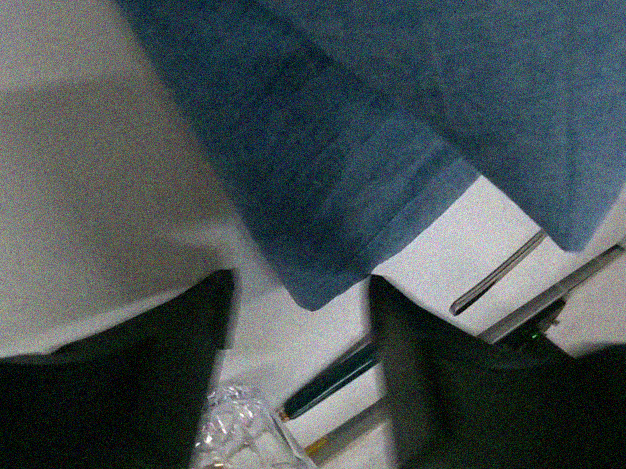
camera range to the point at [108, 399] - 6.2 centimetres
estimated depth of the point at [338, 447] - 36.8 centimetres
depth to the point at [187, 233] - 12.7 centimetres
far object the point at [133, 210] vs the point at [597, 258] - the point at [597, 258]
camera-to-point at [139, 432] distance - 7.3 centimetres
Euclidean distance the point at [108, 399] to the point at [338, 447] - 35.7 centimetres
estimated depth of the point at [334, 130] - 12.8 centimetres
